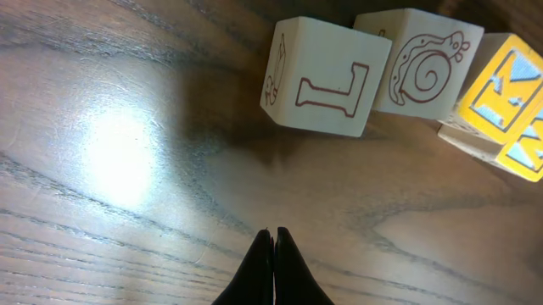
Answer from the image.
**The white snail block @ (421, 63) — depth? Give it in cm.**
I'd say 8 cm.

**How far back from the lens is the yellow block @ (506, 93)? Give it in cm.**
About 9 cm.

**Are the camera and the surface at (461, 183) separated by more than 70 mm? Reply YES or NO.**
YES

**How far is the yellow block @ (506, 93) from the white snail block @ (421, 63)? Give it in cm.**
~4 cm

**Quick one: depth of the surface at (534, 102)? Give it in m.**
0.10 m from the camera.

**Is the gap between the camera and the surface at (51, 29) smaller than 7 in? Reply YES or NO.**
YES

